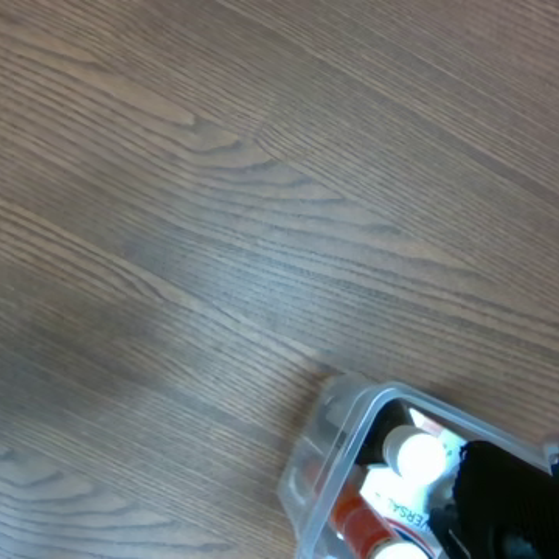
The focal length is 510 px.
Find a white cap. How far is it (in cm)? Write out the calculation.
Position in the image: (415, 451)
Edges: (391, 431), (437, 477)
Size in pixels = sqrt((437 - 391)**2 + (477 - 431)**2) = 65 px
True size ~ 3.5 cm
Depth = focal length * true size / size in pixels = 510 * 3.5 / 65 = 27.5 cm
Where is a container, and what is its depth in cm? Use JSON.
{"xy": [342, 395], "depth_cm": 39.8}
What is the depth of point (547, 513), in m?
0.070
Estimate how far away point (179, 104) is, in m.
0.380
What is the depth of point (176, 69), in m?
0.380
